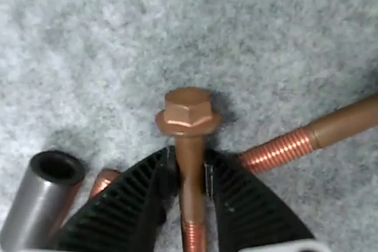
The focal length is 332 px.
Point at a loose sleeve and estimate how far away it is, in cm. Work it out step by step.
Location: (42, 198)
Edge pixels: (16, 194), (65, 215)
Span in the image = √((65 - 16)² + (215 - 194)²) = 53 px
True span ≈ 1.7 cm
Depth = focal length · true span / span in the image = 332 · 1.7 / 53 = 10.6 cm
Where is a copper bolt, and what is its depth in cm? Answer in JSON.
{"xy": [189, 185], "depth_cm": 10.9}
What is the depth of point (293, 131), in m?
0.113
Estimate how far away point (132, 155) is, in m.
0.116
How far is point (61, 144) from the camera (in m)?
0.112
